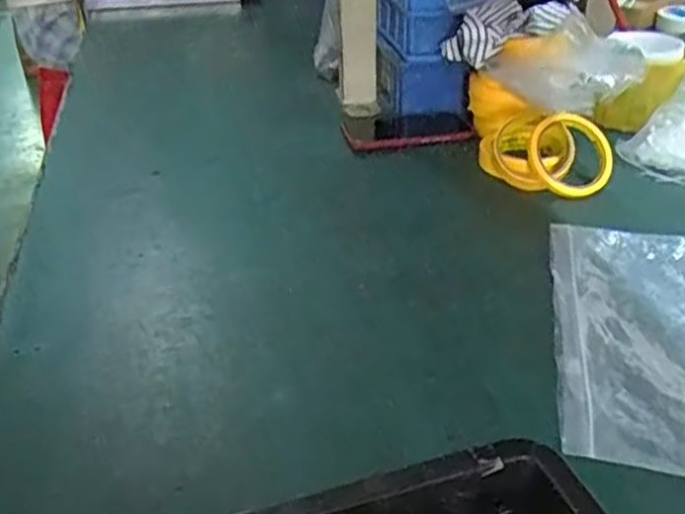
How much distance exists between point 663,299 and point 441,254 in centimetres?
20.4

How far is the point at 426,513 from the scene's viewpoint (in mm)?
379

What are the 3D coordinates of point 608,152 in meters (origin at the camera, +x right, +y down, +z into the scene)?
(0.298, -0.117, 0.800)

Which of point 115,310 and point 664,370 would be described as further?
point 115,310

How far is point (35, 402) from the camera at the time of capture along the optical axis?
520 millimetres

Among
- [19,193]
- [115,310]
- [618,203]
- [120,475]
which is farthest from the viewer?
[19,193]

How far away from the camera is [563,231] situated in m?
0.688

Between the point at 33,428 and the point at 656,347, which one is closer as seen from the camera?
the point at 33,428

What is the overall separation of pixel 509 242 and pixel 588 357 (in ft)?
0.719

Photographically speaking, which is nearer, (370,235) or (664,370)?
(664,370)

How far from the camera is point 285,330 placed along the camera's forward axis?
1.888 feet

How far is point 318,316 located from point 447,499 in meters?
0.233

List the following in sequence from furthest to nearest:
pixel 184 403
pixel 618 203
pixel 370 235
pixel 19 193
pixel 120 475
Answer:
pixel 19 193 → pixel 618 203 → pixel 370 235 → pixel 184 403 → pixel 120 475

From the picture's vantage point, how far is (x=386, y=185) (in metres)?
0.845

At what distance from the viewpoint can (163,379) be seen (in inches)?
21.04

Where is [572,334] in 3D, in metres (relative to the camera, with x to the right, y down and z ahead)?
(0.180, 0.061, 0.556)

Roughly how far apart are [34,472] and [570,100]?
69.7 cm

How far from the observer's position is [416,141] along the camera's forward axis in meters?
0.920

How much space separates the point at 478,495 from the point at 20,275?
49.4 centimetres

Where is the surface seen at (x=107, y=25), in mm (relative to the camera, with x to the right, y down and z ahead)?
(-562, -553, 1678)

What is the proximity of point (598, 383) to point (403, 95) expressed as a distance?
59.4 cm

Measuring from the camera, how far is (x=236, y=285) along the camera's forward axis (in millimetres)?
640

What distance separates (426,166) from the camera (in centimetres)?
89.0
